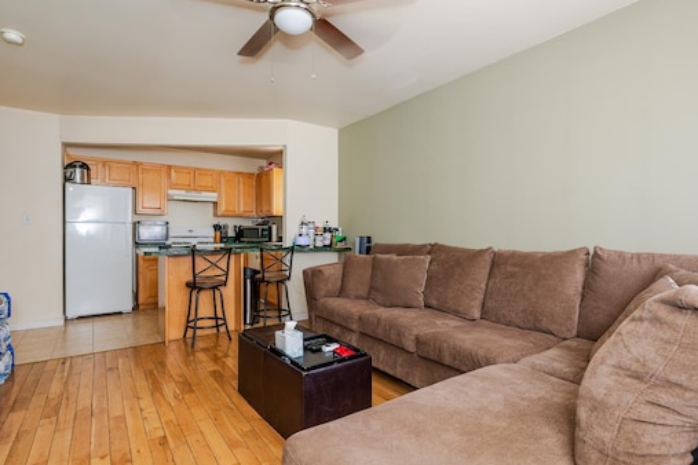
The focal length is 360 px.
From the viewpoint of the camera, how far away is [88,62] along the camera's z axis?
9.10 feet

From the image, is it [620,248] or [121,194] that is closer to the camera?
[620,248]

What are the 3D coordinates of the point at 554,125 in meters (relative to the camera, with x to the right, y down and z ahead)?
(1.45, -0.75, 2.66)

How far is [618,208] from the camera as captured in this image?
7.70 ft

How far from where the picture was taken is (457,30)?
8.21ft

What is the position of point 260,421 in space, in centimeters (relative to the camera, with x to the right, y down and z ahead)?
(-53, 112, 209)

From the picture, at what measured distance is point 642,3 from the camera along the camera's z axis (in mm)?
2241

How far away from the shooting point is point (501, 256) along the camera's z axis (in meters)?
2.68

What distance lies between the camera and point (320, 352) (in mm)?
2095

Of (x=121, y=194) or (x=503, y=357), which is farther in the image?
(x=121, y=194)

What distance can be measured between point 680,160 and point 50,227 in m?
5.52

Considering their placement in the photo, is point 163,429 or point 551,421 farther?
point 163,429

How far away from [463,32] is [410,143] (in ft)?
4.31

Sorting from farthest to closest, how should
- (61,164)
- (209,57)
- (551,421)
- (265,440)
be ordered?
(61,164) → (209,57) → (265,440) → (551,421)

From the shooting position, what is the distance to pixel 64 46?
252 cm

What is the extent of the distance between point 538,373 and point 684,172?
1465mm

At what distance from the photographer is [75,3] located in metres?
2.06

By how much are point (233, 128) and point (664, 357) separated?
4364mm

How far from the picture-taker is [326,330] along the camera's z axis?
3289mm

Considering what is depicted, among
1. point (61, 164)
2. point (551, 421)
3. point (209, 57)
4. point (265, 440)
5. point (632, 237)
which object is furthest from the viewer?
point (61, 164)

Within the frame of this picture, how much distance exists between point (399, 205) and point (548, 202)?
4.89 ft

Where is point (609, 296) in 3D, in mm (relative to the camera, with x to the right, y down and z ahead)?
(1430, 358, 2072)

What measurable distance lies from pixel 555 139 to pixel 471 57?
90 cm
